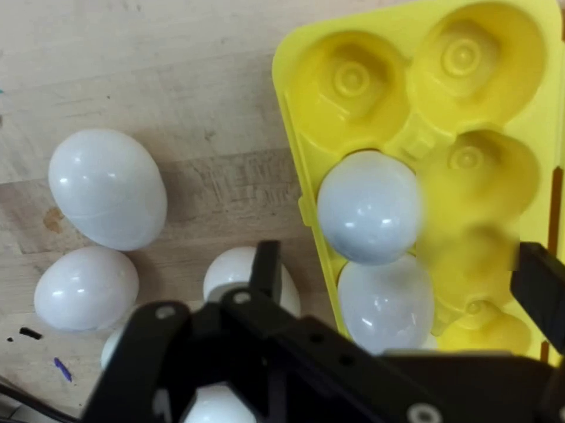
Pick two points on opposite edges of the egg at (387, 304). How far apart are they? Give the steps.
Actual size ≈ 4.1 cm
Edges: (341, 311), (433, 298)
Size in the image = √((433 - 341)² + (311 - 298)²) = 93 px
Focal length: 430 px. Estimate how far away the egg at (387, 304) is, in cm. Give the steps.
Distance = focal length × actual size / size in the image = 430 × 4.1 / 93 = 19.0 cm
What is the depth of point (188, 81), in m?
0.196
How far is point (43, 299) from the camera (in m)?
0.218
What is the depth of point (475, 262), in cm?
21.9
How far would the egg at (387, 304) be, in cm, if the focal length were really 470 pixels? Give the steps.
Distance = focal length × actual size / size in the image = 470 × 4.1 / 93 = 20.7 cm
